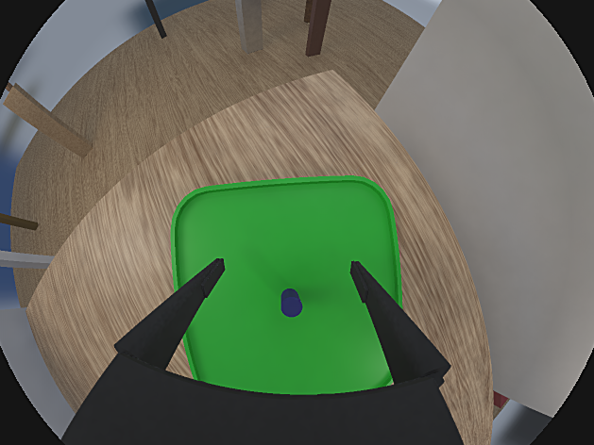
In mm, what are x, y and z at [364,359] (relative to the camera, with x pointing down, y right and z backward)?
(172, 84, -200)

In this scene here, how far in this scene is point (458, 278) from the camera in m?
0.229

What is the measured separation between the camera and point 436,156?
1.441ft

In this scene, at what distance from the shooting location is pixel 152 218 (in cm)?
21.3

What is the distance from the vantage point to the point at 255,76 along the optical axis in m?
1.351

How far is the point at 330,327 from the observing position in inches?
8.09

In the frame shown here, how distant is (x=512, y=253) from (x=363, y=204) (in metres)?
0.506

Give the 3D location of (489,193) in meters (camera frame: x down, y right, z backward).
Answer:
(-0.071, 0.473, -0.326)

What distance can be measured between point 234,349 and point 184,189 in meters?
0.203

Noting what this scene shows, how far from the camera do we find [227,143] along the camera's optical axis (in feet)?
0.774

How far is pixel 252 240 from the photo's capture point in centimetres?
21.6

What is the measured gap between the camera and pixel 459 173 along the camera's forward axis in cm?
39.3

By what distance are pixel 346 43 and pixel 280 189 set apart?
2405 millimetres

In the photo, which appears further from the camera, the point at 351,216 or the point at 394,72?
the point at 394,72

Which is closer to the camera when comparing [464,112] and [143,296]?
[143,296]

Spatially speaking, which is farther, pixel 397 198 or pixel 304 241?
pixel 397 198

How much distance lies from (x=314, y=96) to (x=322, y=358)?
35.6 centimetres
